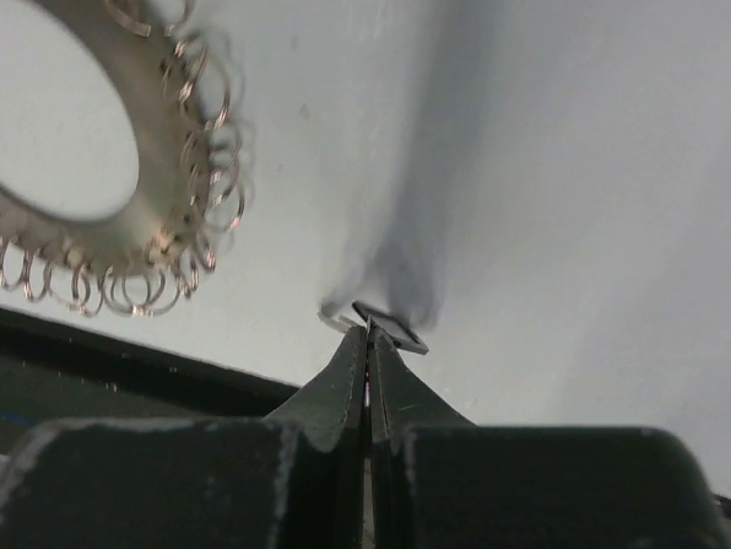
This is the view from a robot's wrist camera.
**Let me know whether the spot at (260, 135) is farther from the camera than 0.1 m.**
Yes

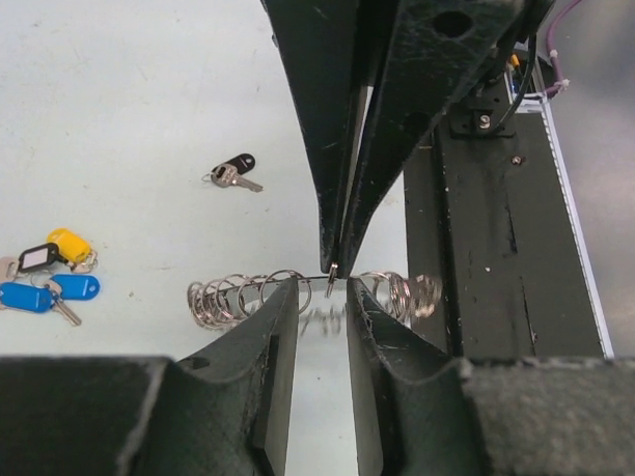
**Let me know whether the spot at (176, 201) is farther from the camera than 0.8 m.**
No

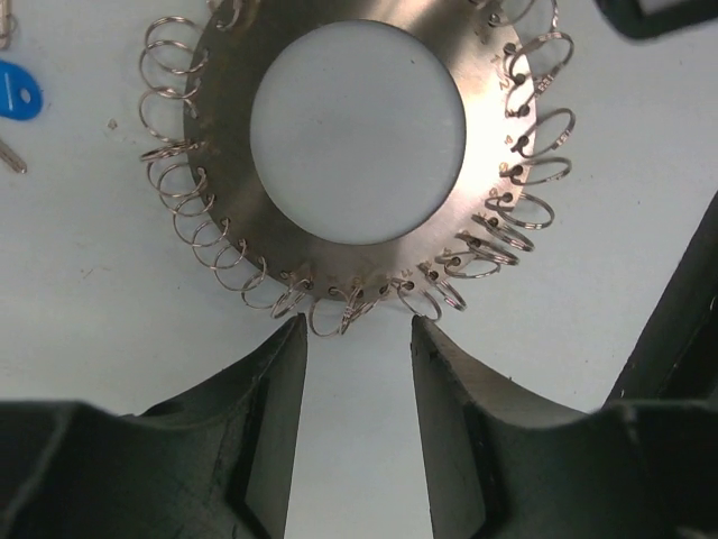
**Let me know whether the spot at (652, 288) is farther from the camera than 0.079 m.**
Yes

